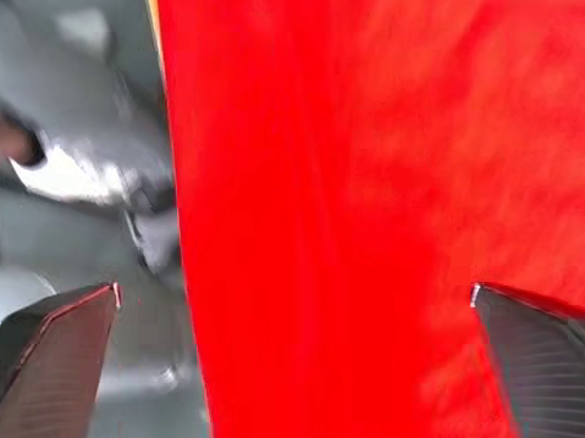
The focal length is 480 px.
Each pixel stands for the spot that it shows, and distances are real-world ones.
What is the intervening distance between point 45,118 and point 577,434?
45.0 cm

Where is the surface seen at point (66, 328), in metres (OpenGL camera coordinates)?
(-0.037, -0.018, -0.077)

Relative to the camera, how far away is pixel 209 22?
21.5 centimetres

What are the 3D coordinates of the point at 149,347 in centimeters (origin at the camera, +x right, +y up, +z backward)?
(-10.2, -9.1, -33.4)

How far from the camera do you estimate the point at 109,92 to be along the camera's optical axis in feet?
1.489

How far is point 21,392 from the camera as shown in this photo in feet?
0.204

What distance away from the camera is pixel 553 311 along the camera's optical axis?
79 mm

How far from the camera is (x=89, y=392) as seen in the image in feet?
0.284

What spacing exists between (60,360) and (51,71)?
1.220ft

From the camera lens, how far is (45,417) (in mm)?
68

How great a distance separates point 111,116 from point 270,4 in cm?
29.8

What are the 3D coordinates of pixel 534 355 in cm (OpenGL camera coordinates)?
(4.1, -2.3, -8.1)

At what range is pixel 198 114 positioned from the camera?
8.00 inches

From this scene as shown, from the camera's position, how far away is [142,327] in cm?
33.1

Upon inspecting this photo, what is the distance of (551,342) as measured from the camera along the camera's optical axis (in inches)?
3.01
